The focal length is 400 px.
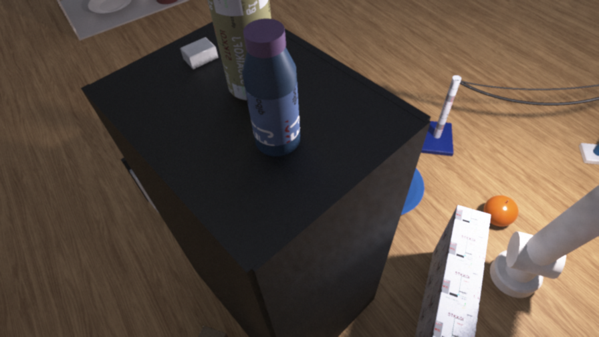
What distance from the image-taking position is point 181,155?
37.2 centimetres

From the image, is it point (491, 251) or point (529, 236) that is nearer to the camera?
point (529, 236)

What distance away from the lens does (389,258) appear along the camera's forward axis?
2.755 ft

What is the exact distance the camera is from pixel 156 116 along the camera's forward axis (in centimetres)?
40.6

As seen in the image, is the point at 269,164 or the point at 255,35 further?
the point at 269,164

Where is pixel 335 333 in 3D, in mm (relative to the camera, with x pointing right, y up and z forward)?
(65, -295, 708)

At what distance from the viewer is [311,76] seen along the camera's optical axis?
1.420 feet

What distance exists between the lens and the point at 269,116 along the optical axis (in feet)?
1.069

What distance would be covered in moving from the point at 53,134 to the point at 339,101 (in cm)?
100.7

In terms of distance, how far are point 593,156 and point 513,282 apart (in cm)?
44.0

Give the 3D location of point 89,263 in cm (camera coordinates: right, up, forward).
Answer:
(-45.7, -20.7, 86.1)

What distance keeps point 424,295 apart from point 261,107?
0.605 meters

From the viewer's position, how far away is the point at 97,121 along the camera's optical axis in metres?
1.126

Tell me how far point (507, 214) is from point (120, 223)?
0.855m

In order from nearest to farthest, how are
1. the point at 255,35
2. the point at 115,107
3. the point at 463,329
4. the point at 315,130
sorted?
the point at 255,35 < the point at 315,130 < the point at 115,107 < the point at 463,329

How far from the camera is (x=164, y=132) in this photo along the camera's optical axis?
1.283ft

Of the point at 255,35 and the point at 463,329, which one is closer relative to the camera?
the point at 255,35

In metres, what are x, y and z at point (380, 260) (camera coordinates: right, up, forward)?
(0.125, -0.141, 0.609)

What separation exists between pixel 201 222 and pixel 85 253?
0.690m

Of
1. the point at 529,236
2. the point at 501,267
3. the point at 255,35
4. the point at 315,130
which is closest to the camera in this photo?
the point at 255,35

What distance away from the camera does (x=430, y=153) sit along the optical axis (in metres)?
1.001

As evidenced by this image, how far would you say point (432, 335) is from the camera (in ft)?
1.872

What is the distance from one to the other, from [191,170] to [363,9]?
4.068 ft
